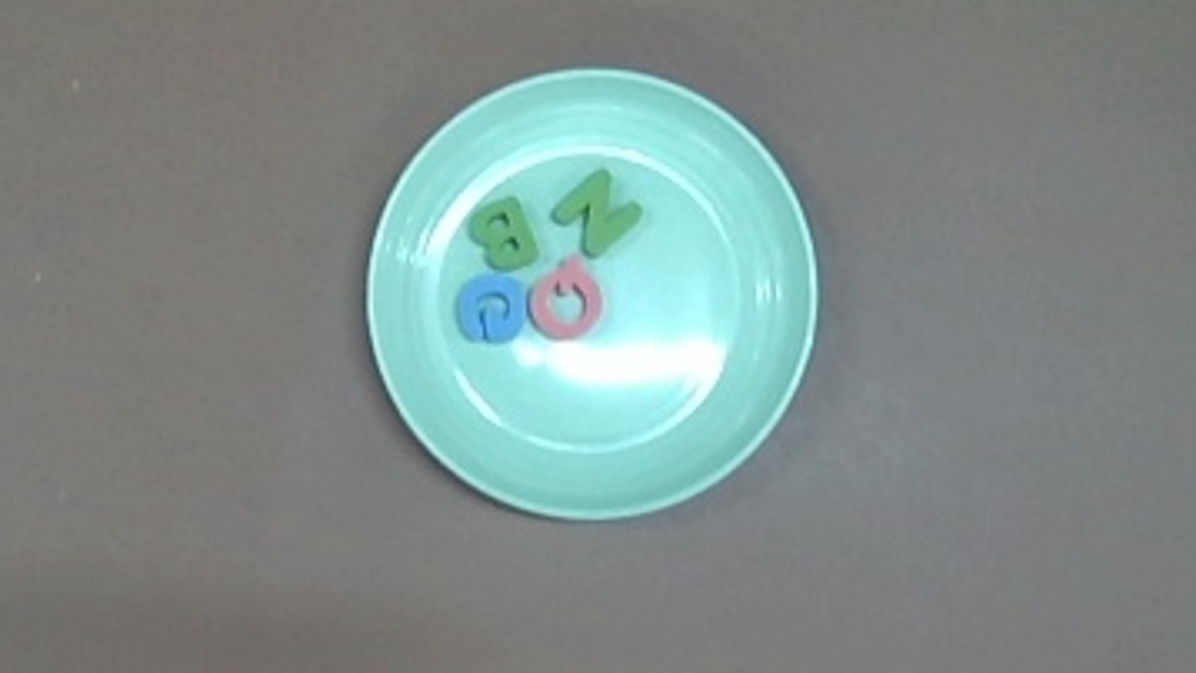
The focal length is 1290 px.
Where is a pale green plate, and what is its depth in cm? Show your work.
Position in the image: (607, 394)
Opposite edges: (591, 71), (591, 518)
Size in pixels = 518 − 71 = 447 px
Actual size ≈ 19.8 cm
Distance = focal length × actual size / size in pixels = 1290 × 19.8 / 447 = 57.1 cm
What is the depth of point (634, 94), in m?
0.57
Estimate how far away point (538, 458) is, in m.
0.58
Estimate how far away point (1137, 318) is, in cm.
57.9
